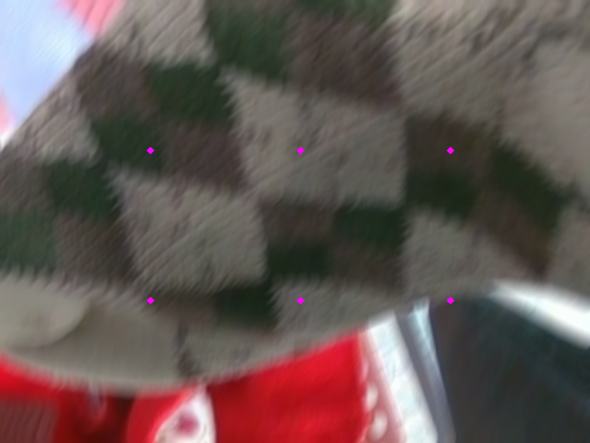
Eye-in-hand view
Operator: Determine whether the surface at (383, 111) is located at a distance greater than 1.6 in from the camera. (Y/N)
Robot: Y
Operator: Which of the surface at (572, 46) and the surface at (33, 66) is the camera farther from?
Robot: the surface at (33, 66)
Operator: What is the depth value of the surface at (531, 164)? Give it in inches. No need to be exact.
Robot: around 3 in
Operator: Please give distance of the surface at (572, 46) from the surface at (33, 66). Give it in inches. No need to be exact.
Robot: around 7 in
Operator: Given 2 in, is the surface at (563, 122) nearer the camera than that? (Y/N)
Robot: N
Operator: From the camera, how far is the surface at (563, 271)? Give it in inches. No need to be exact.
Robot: around 4 in
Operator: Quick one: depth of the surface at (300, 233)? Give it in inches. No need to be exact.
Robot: around 4 in
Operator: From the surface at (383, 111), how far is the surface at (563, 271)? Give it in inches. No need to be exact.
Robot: around 1 in
